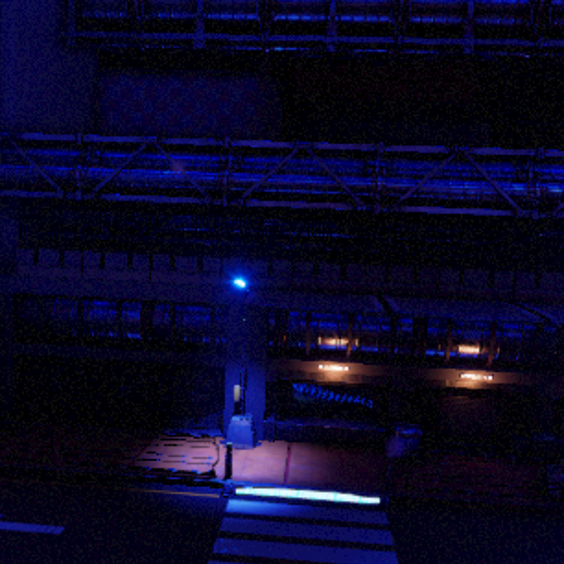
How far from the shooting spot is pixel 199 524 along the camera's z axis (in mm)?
15720

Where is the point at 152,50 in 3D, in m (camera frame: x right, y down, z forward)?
(-5.32, -9.38, 23.98)

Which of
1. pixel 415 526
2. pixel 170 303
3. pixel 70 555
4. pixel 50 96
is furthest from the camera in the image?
pixel 50 96

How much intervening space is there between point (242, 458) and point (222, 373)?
335 cm

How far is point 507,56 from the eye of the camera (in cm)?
2305

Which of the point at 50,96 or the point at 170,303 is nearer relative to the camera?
the point at 170,303

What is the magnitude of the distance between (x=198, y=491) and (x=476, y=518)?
8.12 m

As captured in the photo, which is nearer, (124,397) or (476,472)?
(476,472)

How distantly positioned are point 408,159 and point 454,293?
16.6 feet

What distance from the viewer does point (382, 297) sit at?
63.5 feet

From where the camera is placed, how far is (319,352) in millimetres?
22647

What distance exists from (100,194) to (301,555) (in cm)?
1291

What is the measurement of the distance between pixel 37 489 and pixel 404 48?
2017cm

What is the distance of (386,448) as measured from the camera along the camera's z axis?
21440 millimetres

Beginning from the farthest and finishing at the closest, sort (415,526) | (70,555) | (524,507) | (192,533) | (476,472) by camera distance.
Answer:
(476,472), (524,507), (415,526), (192,533), (70,555)

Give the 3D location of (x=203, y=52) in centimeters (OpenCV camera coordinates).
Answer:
(-326, -944, 2435)

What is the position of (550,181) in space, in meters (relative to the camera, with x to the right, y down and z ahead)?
(8.88, -3.32, 19.81)

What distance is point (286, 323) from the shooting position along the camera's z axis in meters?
21.4

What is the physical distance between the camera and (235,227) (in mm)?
22287

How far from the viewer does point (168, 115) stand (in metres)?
24.2

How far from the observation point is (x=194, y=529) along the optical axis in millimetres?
15421

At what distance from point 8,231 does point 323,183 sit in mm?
12256

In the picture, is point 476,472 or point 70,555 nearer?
point 70,555
